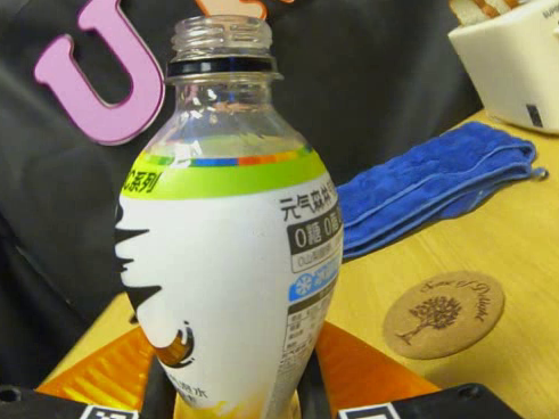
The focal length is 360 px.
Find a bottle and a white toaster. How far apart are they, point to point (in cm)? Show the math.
Bottle: at (231, 238), depth ≈ 7.1 cm
White toaster: at (529, 54), depth ≈ 26.7 cm
Difference in the image plane ≈ 32.9 cm
Depth difference = 26.7 - 7.1 = 19.6 cm
Straight-line distance = √(difference in the image plane² + depth difference²) = √(32.9² + 19.6²) = 38.3 cm
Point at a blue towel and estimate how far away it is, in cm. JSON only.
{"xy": [444, 175], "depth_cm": 32.6}
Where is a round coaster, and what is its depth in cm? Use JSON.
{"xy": [444, 315], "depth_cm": 19.1}
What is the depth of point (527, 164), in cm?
27.0
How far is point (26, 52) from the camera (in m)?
0.665
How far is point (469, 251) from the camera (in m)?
0.242
